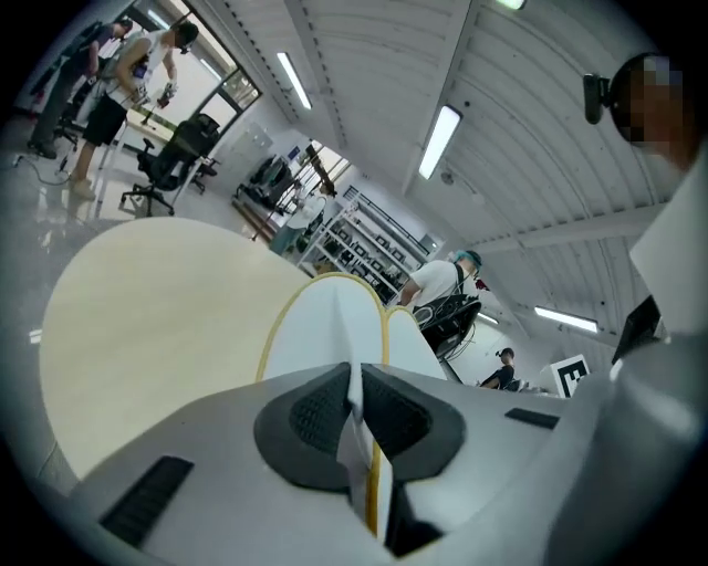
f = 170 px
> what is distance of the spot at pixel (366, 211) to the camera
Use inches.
approx. 126.5 in
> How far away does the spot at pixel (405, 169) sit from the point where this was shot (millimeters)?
approx. 2718 mm
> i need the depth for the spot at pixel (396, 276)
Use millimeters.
approx. 3195 mm
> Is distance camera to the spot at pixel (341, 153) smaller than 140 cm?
no
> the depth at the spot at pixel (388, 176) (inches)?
approx. 130.0 in
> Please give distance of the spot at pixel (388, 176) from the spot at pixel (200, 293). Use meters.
approx. 3.942 m
